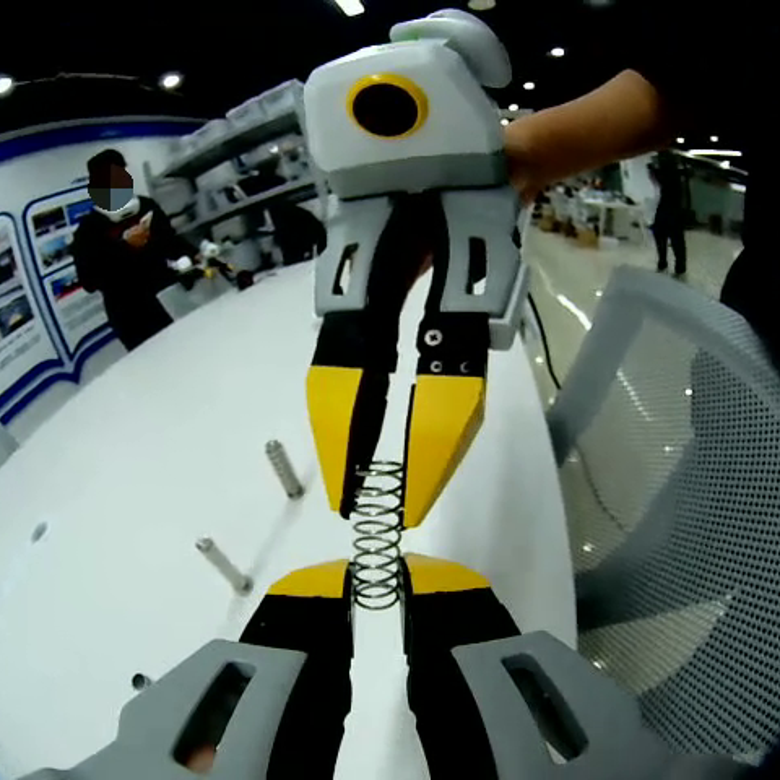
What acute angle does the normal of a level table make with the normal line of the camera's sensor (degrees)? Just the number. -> 59
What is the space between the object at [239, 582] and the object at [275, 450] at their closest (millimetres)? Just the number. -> 84
